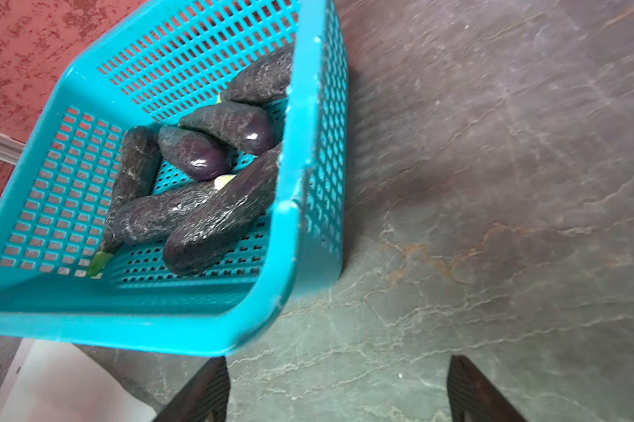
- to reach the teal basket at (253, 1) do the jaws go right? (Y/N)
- N.
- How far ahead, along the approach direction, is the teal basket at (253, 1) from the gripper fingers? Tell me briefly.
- 23.4 cm forward.
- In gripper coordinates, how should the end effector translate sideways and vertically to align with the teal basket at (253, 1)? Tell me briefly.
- You'd move 7.2 cm left and 11.4 cm up.
